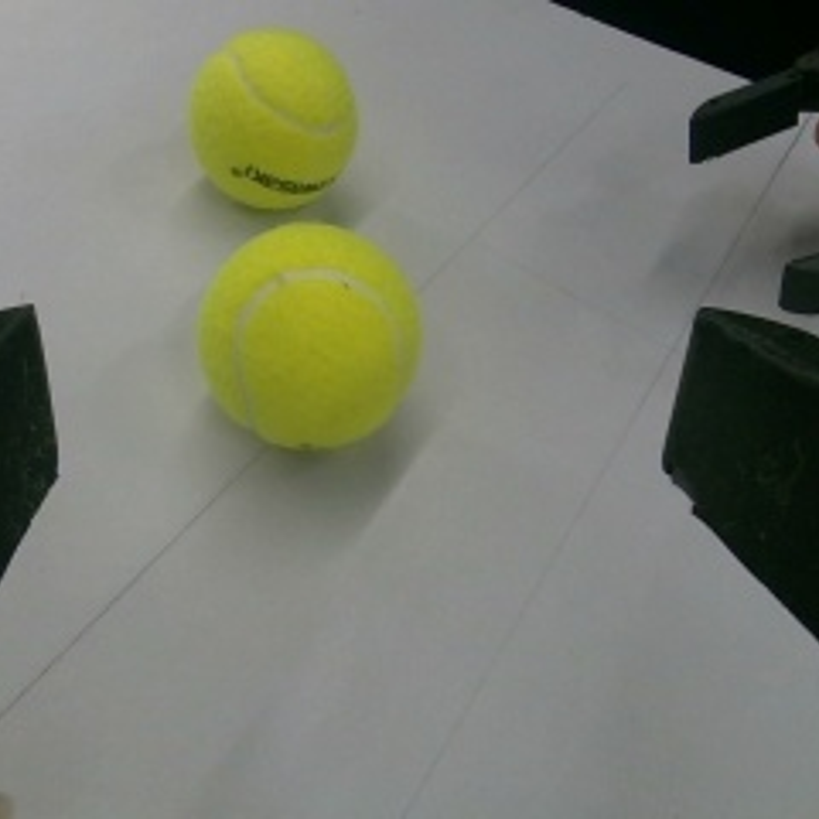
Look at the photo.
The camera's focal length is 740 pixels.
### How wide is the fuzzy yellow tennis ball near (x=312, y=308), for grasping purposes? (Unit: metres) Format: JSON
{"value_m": 0.062}

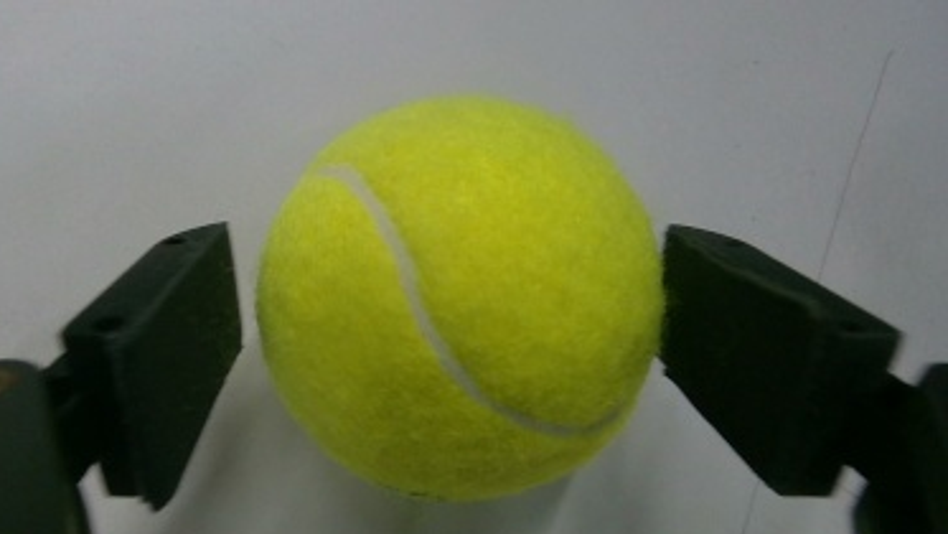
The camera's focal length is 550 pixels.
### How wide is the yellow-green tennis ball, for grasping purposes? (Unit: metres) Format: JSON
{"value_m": 0.052}

